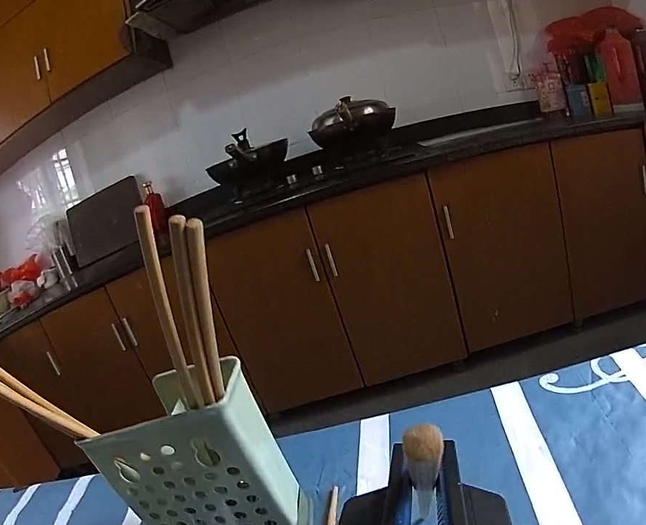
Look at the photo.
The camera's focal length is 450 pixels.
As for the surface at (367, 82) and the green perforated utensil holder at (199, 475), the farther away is the surface at (367, 82).
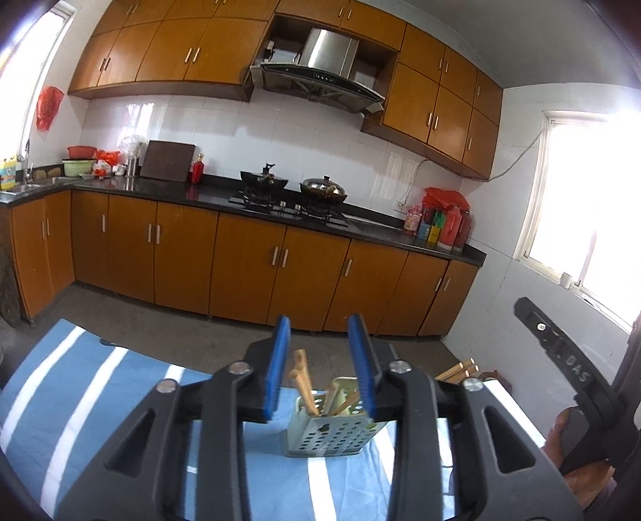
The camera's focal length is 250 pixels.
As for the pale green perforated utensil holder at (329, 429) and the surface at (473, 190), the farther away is the surface at (473, 190).
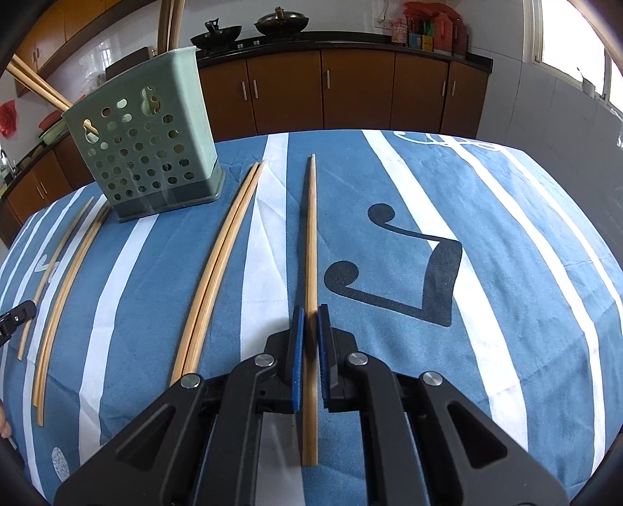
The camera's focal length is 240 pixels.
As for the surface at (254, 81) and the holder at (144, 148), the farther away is the surface at (254, 81).
